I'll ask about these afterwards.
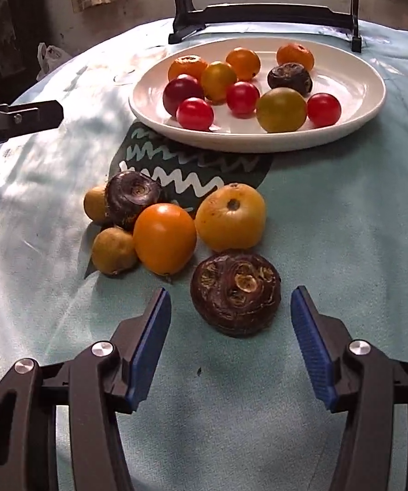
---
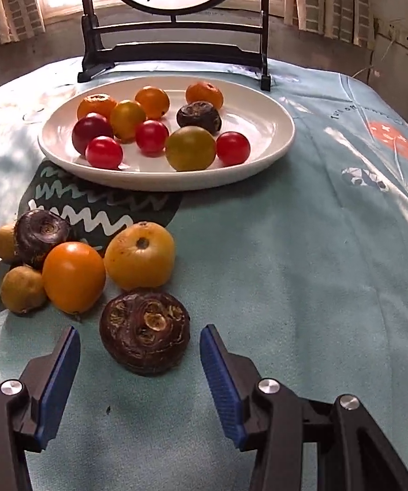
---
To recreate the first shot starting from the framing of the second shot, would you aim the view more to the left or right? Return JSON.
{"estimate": "left"}
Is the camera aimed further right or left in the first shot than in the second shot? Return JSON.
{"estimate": "left"}
